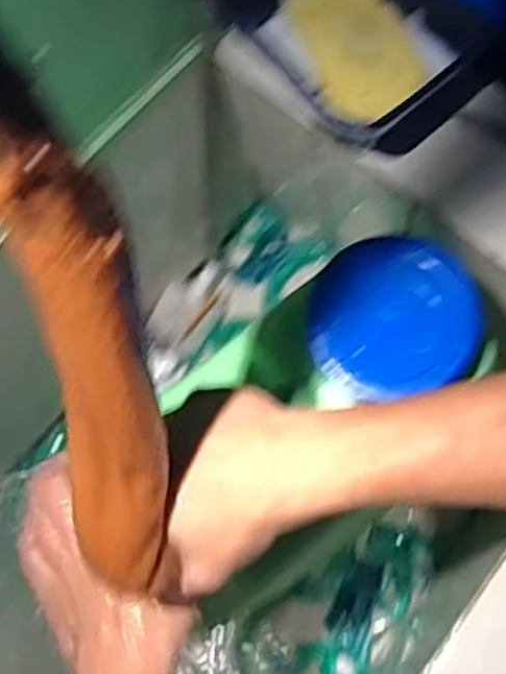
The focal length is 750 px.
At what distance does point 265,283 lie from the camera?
98.7 centimetres

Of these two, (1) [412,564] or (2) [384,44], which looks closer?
(2) [384,44]

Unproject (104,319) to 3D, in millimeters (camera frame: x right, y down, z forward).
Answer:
(-52, -8, 280)

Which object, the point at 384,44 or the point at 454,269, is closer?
the point at 454,269

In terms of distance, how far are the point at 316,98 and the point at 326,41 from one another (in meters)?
0.053

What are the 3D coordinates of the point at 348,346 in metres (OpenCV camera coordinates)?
(0.067, 0.006, 0.525)

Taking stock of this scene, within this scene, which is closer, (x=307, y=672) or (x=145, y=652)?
(x=145, y=652)

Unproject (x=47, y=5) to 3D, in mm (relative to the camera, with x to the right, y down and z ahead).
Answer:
(-149, -240, 535)

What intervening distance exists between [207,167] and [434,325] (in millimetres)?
384

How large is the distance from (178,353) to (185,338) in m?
0.019

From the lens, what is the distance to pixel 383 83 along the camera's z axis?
0.618 metres

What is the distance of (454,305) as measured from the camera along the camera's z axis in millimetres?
515

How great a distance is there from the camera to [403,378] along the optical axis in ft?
1.706

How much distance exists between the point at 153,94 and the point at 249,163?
28.1cm

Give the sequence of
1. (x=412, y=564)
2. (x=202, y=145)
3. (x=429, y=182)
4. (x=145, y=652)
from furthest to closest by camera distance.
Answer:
(x=412, y=564) > (x=202, y=145) > (x=429, y=182) > (x=145, y=652)

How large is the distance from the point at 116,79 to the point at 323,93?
0.178m

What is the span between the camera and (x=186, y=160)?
2.645 feet

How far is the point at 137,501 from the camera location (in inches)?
14.41

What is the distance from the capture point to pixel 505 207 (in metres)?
0.597

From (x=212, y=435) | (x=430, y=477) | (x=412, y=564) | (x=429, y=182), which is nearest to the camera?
(x=430, y=477)

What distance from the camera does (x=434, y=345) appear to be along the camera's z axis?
516 mm

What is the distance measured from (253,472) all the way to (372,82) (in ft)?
1.261

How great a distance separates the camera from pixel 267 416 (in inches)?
15.60
